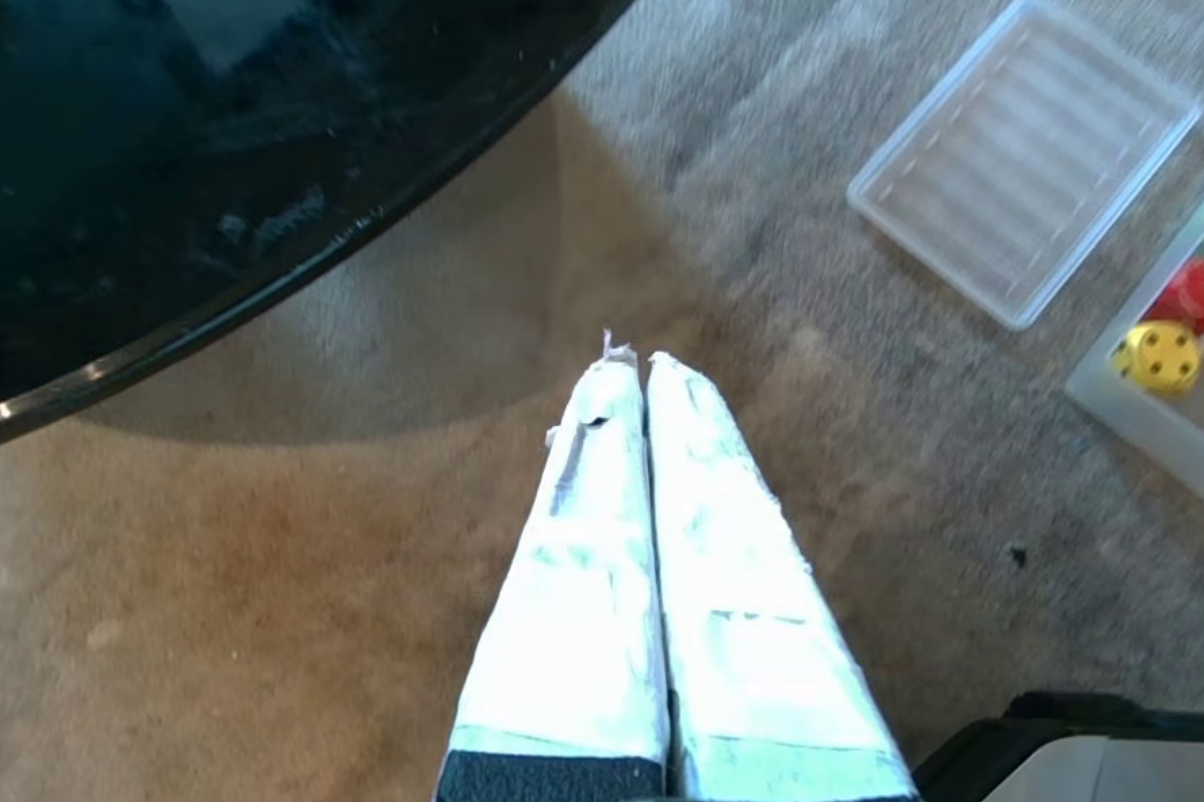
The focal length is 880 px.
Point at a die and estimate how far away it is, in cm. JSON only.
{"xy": [1154, 359], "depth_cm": 65.0}
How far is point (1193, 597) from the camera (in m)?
0.667
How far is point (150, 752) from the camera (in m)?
0.659
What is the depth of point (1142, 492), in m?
0.684
